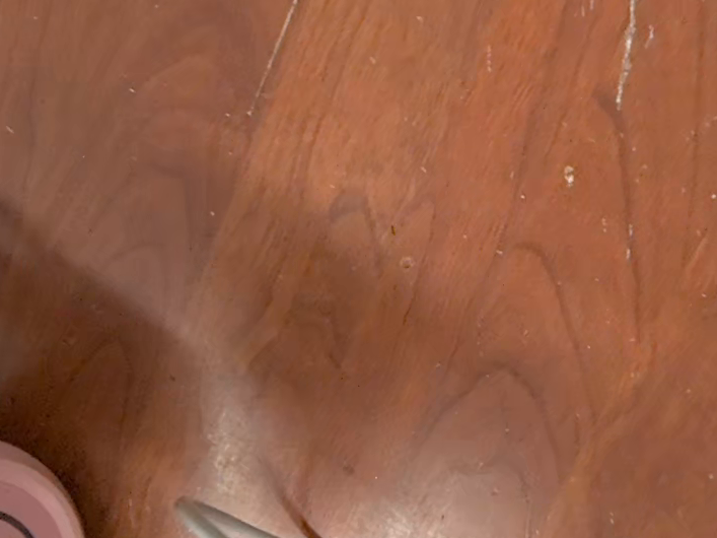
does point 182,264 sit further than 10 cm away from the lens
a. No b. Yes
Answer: b. Yes
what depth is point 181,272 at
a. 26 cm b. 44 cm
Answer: a. 26 cm
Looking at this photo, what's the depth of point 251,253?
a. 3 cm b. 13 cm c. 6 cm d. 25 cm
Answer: d. 25 cm
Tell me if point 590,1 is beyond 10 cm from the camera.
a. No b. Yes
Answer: b. Yes
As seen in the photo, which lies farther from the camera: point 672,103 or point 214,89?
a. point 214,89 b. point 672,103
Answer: a. point 214,89
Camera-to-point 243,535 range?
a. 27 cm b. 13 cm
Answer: a. 27 cm
